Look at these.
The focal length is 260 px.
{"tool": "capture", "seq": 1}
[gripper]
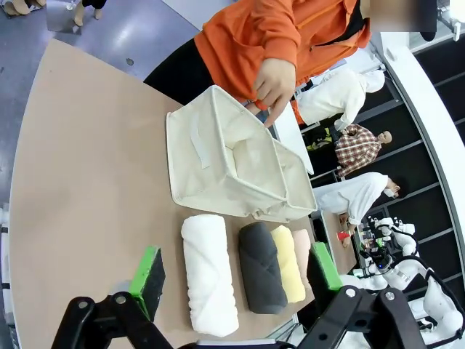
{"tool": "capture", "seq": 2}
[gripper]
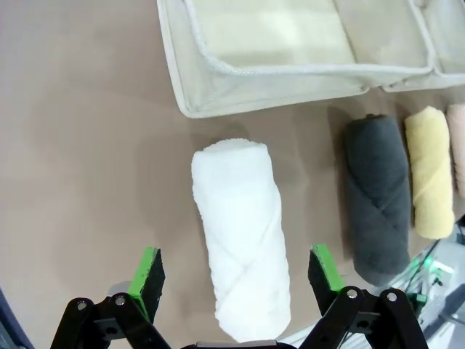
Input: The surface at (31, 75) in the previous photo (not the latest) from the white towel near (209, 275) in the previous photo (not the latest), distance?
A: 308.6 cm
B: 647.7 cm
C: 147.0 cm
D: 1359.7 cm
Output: C: 147.0 cm
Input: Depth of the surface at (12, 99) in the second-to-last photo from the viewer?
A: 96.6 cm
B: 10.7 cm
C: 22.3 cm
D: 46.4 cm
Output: A: 96.6 cm
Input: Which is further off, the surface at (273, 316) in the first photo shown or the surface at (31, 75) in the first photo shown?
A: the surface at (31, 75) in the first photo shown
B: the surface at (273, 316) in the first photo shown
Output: A: the surface at (31, 75) in the first photo shown
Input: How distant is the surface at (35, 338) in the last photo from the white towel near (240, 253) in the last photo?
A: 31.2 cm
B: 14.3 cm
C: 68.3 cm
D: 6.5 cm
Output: A: 31.2 cm
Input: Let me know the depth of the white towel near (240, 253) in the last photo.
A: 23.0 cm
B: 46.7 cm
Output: A: 23.0 cm
